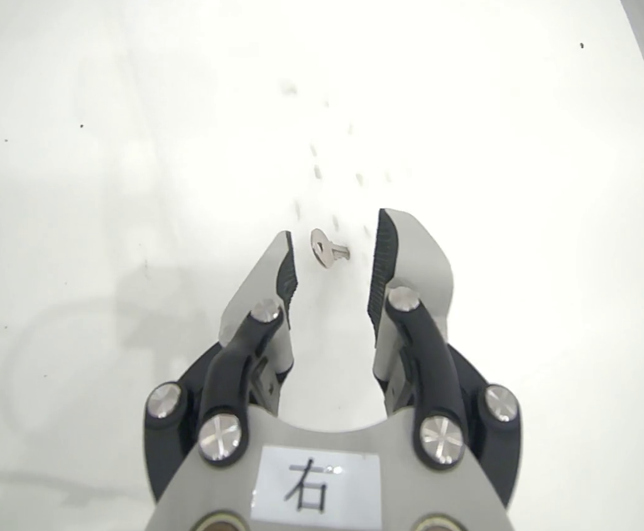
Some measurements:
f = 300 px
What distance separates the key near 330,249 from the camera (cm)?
The key near 330,249 appears at a camera distance of 16.1cm.

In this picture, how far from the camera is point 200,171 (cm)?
The distance between the lens and point 200,171 is 14.9cm.

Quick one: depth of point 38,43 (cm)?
Looking through the camera, point 38,43 is about 13.3cm away.

